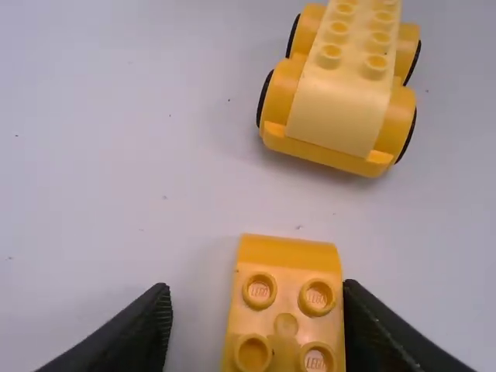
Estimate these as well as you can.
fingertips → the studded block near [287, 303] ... 13 mm.
